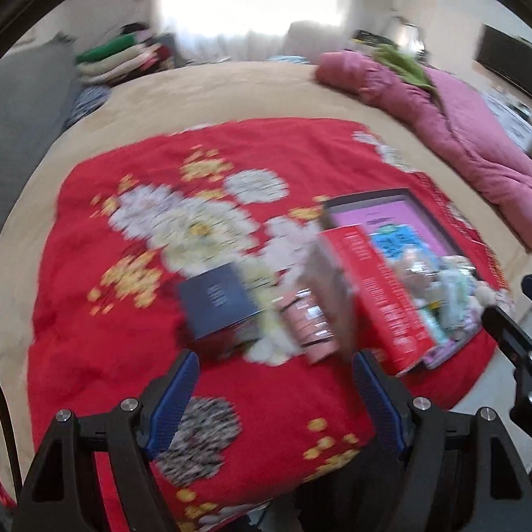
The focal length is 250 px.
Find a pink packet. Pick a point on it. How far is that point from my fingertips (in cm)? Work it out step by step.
Where the fingertips would meet: at (277, 351), depth ≈ 13.1 cm
Pink packet: at (309, 327), depth ≈ 29.3 cm
Ahead = object depth - fingertip depth = 29.3 - 13.1 = 16.2 cm
Right of the fingertips ≈ 3.7 cm
Down from the fingertips ≈ 1.4 cm
Straight-line distance = √(ahead² + right² + down²) = √(16.2² + 3.7² + 1.4²) = 16.7 cm
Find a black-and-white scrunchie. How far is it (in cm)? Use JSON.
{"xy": [202, 438], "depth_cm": 21.7}
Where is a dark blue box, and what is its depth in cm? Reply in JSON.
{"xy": [219, 303], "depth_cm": 25.8}
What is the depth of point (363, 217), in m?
0.420
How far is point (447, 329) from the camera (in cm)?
28.4
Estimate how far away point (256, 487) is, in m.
0.217
